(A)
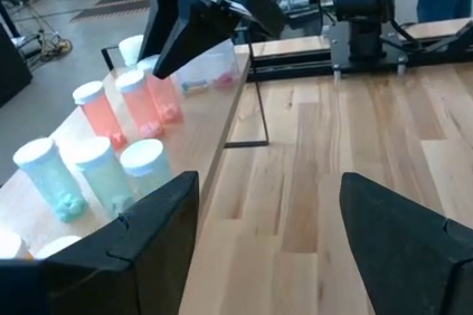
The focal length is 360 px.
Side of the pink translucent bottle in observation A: left.
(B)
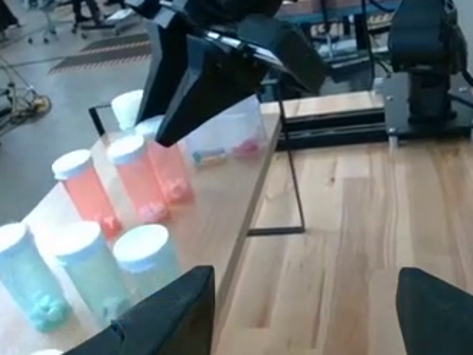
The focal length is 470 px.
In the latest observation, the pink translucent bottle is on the left.
